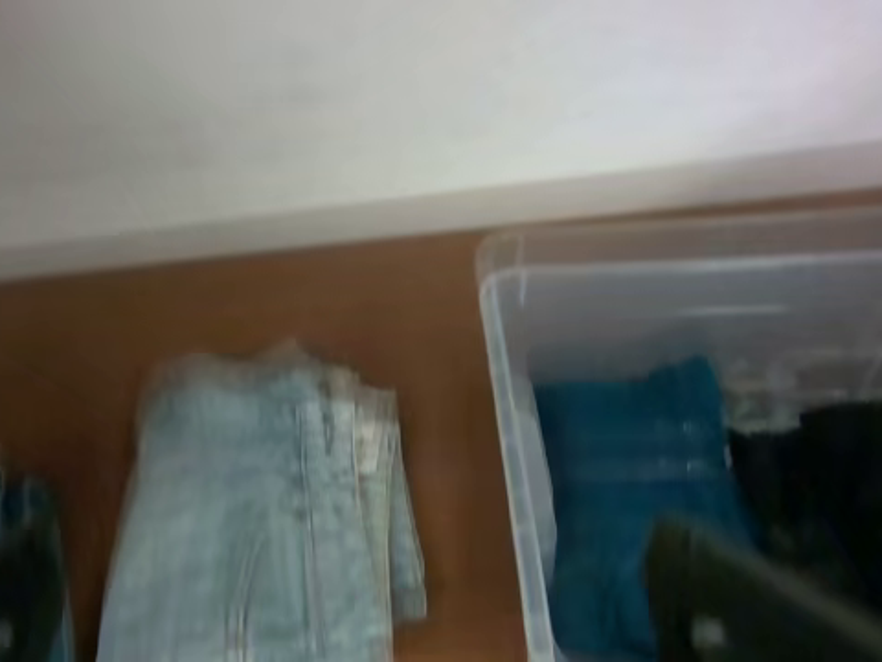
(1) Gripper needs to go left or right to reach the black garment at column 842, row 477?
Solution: Right
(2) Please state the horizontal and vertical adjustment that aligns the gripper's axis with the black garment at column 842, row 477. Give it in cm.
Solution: Right 30.6 cm and down 17.2 cm
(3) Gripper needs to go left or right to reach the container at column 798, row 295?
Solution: Right
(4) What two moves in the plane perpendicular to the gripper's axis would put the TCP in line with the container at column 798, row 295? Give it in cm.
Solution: Right 30.5 cm and down 8.4 cm
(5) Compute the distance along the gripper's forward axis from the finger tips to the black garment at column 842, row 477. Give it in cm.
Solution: 22.3 cm
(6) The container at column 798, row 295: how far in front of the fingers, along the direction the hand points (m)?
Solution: 0.308 m
